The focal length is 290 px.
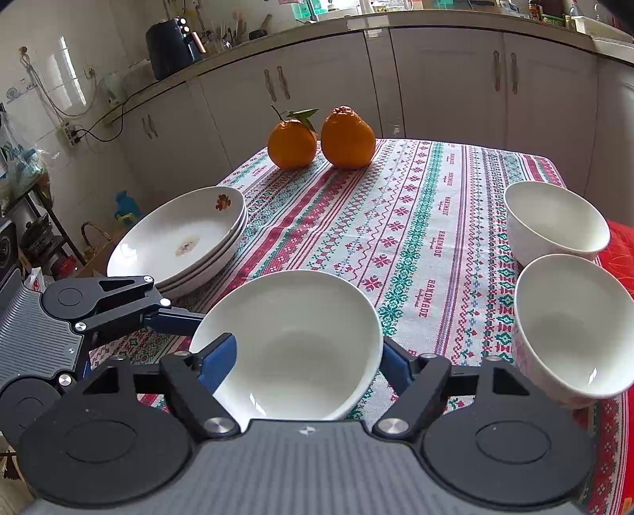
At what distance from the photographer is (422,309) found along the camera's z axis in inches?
8.61

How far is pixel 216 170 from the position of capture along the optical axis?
143.5cm

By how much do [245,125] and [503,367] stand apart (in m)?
1.34

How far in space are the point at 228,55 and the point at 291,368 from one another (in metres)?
1.24

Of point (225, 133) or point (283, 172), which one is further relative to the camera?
point (225, 133)

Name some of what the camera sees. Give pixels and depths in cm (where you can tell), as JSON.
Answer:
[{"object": "mid bowl", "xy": [571, 325]}, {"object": "tablecloth", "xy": [416, 222], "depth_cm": 29.9}]

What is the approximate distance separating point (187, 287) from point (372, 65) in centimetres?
97.5

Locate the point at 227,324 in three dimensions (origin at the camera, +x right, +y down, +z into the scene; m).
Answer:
(-0.047, 0.031, 0.169)

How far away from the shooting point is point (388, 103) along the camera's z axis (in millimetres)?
901

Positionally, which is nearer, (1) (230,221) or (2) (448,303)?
(2) (448,303)

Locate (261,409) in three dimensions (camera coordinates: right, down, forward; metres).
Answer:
(-0.026, 0.076, 0.151)

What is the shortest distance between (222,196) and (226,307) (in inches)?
9.07

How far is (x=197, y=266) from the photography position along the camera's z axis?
252 mm

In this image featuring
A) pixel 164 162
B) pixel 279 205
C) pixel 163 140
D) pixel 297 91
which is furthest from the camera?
pixel 164 162

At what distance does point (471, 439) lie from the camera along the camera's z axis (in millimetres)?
47

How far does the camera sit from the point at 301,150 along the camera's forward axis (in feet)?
1.44

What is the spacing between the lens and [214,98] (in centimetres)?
111.7

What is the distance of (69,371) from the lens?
108 mm
